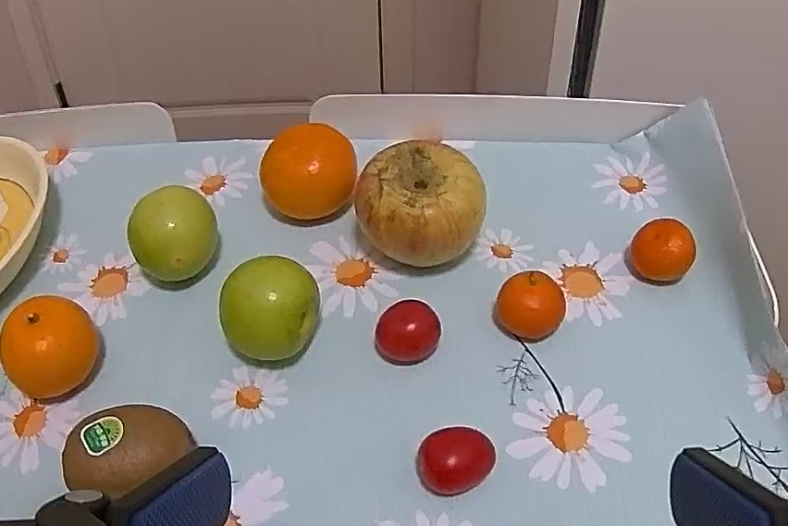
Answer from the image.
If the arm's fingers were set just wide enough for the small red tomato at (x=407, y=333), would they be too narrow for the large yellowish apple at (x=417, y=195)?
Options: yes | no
yes

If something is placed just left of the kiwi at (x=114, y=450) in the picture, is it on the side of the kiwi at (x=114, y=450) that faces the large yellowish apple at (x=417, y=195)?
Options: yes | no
no

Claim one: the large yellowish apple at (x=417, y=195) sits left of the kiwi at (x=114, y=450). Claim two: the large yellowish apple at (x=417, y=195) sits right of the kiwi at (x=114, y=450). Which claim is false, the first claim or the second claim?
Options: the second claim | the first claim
the first claim

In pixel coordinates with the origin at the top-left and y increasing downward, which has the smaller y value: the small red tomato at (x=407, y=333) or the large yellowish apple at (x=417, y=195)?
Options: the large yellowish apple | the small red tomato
the large yellowish apple

